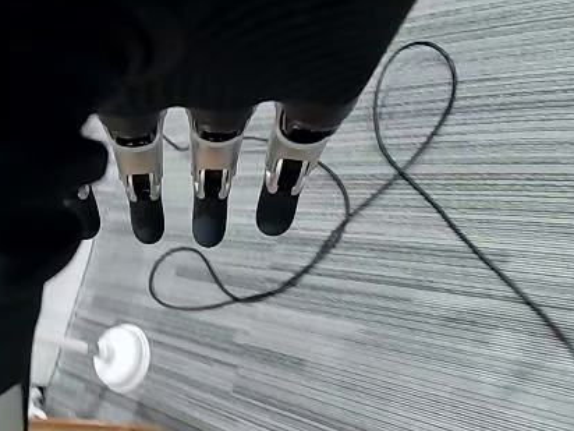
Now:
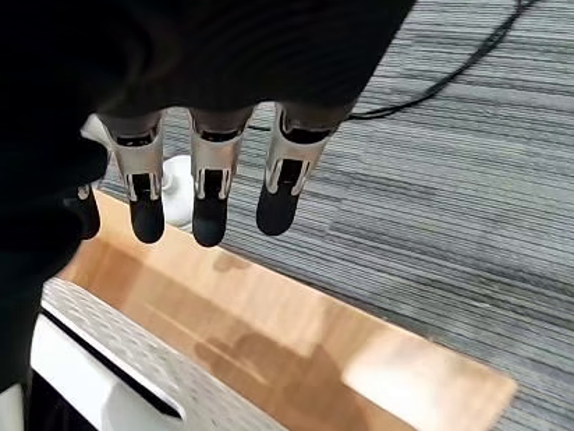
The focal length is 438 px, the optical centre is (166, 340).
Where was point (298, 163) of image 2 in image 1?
on the gripper
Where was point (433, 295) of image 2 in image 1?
out of view
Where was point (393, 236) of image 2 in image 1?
[284, 403]
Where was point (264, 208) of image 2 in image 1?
on the gripper
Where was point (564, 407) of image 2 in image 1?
out of view
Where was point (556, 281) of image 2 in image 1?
out of view
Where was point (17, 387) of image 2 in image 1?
on the gripper
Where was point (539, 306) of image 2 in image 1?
out of view
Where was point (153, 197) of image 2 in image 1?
on the gripper
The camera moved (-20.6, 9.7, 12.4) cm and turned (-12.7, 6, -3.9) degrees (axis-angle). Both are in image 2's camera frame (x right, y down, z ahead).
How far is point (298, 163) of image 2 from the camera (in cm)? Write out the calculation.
Match in image 1: it moves with the camera, so can't triangulate
Estimated depth ~ 15.8 cm
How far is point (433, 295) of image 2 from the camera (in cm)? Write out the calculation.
Match in image 1: out of view, so can't triangulate
Estimated depth ~ 59.4 cm
